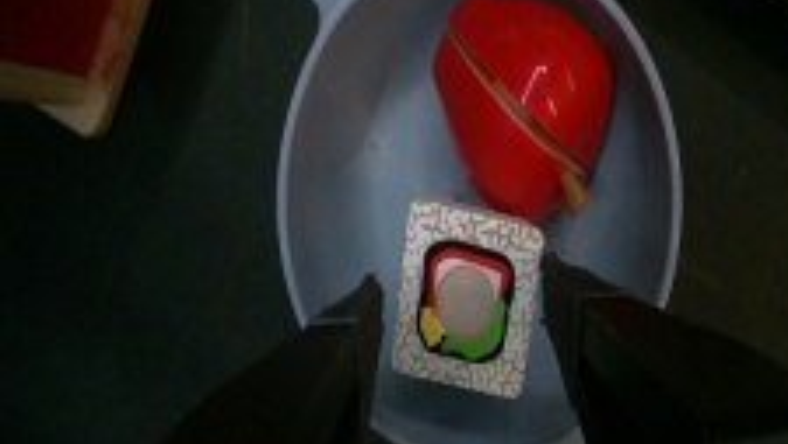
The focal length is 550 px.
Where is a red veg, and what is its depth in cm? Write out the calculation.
Position in the image: (527, 96)
Endpoints: (435, 76), (605, 133)
Size in pixels = sqrt((605 - 435)^2 + (133 - 76)^2) = 179 px
True size: about 5.7 cm
Distance = focal length * true size / size in pixels = 550 * 5.7 / 179 = 17.5 cm
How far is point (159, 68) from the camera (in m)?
0.229
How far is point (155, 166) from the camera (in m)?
0.232
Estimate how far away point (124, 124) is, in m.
0.231
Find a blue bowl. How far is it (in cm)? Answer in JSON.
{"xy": [355, 180], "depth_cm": 21.1}
